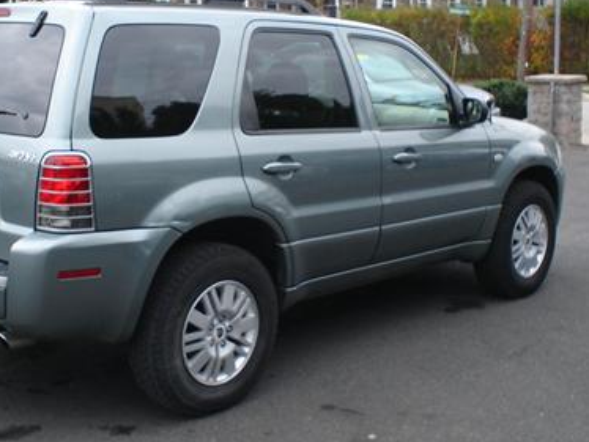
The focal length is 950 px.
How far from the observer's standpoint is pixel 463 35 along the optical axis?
3108 centimetres

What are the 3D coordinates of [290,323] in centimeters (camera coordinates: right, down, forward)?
(-3, 61, 572)

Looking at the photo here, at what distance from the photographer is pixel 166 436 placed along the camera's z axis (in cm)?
413

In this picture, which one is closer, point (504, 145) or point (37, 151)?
point (37, 151)

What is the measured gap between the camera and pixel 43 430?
4.16m

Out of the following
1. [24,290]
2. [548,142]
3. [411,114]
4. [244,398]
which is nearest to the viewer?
[24,290]

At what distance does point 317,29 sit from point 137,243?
5.54 feet

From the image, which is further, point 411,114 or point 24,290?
point 411,114

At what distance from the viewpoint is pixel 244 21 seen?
4.51 m

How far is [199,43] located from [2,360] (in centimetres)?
206

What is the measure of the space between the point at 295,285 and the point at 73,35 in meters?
1.68

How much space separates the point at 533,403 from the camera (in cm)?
454

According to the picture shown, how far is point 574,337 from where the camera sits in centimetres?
554

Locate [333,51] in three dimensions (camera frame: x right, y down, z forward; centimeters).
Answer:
(20, -90, 497)

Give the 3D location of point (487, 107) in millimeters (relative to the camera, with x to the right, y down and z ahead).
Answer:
(1149, -680, 5727)

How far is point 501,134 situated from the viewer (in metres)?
5.96

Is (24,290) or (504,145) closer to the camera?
(24,290)

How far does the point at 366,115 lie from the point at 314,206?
0.67 meters

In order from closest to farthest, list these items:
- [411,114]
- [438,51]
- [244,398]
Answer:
[244,398] → [411,114] → [438,51]

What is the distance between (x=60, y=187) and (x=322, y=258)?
5.15 feet

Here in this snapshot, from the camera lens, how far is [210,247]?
4.25m

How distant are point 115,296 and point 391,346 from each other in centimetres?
198

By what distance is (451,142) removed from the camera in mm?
5535
